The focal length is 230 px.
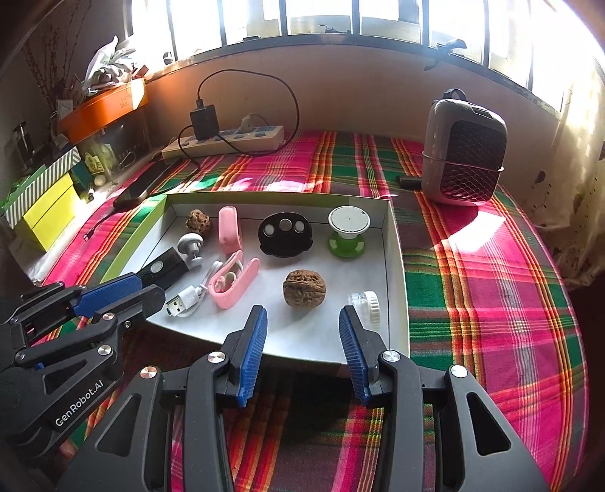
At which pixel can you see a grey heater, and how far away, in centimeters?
(465, 151), 19.0 centimeters

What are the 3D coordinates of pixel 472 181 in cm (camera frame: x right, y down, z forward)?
(20.4, -8.6, 21.2)

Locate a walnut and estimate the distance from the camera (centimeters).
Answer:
[304,293], 15.5 centimeters

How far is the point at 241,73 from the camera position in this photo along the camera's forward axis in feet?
1.23

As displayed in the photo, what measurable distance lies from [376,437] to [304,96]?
0.53 m

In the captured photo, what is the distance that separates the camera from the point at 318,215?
22.2 centimetres

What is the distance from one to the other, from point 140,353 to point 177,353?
3.8 centimetres

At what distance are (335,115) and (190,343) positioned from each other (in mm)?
470

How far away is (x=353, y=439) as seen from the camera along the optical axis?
0.10 meters

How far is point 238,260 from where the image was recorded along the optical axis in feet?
0.61

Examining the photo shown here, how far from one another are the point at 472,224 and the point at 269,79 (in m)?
0.45

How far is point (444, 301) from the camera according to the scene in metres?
0.17

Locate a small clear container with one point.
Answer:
(365, 307)

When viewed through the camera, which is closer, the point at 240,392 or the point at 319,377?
the point at 240,392

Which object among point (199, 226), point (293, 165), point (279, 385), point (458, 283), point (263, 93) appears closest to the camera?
point (279, 385)

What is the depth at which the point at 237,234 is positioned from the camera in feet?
0.65

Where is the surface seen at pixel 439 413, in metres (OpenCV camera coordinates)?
(0.051, 0.058, 0.059)

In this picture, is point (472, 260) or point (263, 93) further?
point (263, 93)

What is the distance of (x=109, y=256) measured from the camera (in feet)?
0.73

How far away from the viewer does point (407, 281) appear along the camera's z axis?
0.594 ft
